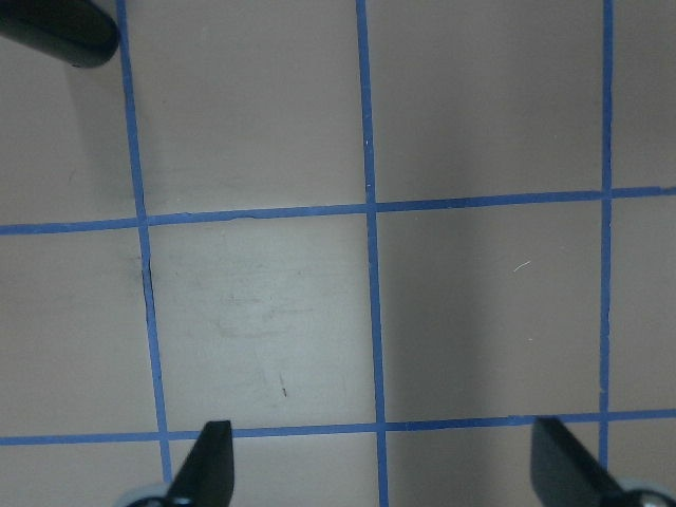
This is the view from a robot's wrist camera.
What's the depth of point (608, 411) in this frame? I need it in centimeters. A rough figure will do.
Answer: 53
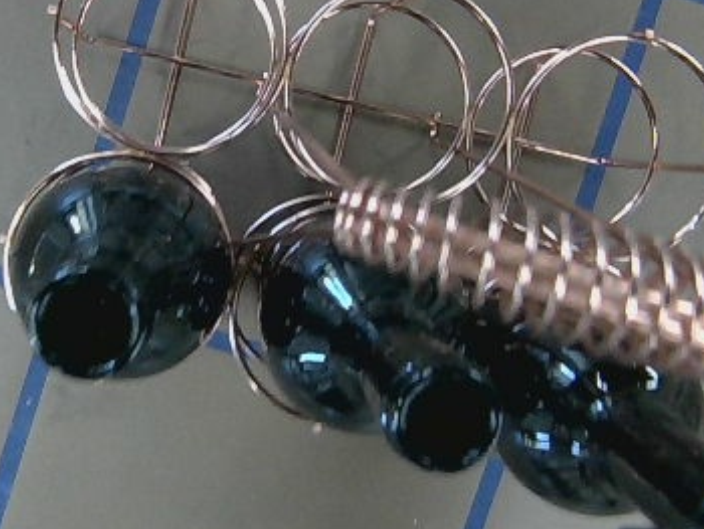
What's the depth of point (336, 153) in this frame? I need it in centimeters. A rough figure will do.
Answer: 46
